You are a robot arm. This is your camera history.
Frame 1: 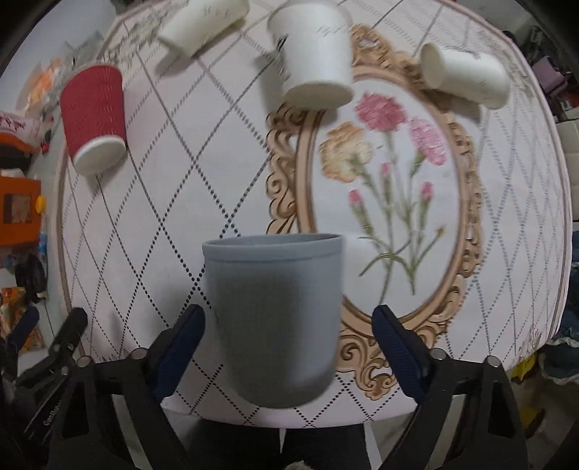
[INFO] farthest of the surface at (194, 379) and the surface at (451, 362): The surface at (194, 379).
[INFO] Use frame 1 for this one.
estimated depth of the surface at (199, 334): 10.0 centimeters.
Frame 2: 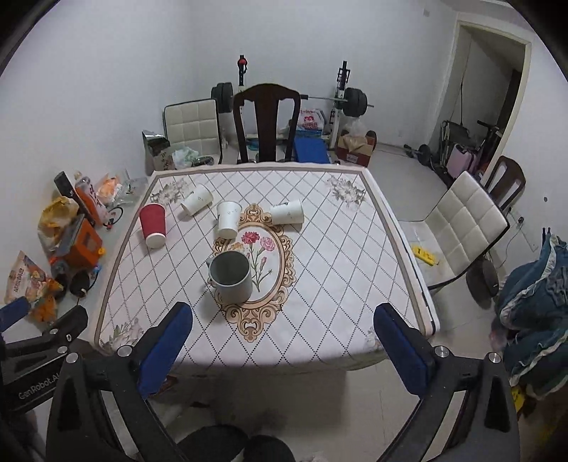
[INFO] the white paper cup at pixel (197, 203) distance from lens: 63.5 centimeters.
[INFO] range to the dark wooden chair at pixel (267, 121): 126.4 centimeters.
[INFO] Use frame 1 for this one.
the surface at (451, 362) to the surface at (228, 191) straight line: 18.6 centimeters.
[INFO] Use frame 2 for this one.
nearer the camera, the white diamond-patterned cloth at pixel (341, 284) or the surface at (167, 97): The white diamond-patterned cloth at pixel (341, 284).
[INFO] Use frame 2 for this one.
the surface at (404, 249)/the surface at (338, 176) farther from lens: The surface at (338, 176).
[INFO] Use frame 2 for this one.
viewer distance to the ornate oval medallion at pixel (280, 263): 56.3 centimeters.
